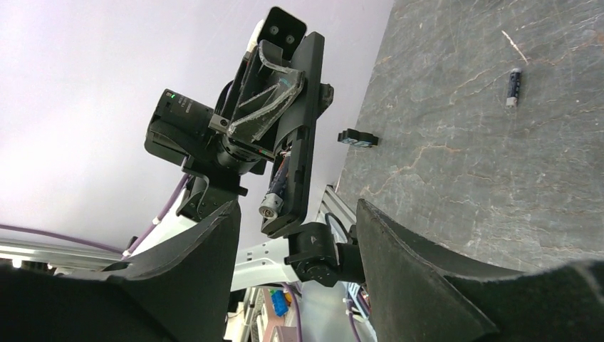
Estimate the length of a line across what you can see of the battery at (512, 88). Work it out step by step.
Physical span ≈ 4.6 cm
Endpoints: (510, 108), (516, 68)
Span in the image = √((516 − 510)² + (108 − 68)²) = 40 px
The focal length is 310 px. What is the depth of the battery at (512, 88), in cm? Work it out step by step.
Depth = focal length × physical span / span in the image = 310 × 4.6 / 40 = 35.6 cm
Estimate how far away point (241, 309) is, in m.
1.338
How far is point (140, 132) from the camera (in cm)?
68.4
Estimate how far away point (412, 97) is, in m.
0.526
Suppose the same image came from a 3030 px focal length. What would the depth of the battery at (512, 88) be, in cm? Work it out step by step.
Depth = focal length × physical span / span in the image = 3030 × 4.6 / 40 = 348.4 cm
